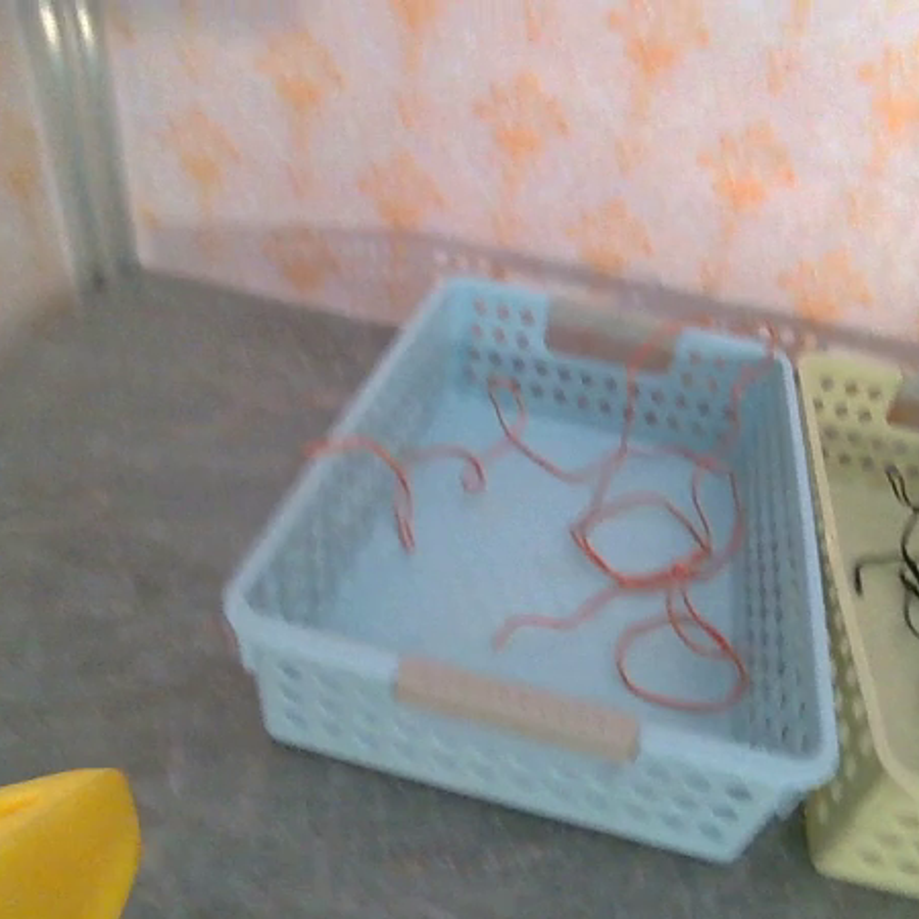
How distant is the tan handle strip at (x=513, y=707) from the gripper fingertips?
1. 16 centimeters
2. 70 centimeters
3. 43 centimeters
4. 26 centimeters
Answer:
1.
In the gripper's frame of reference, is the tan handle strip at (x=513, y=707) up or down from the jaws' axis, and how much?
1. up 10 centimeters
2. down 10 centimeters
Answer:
2.
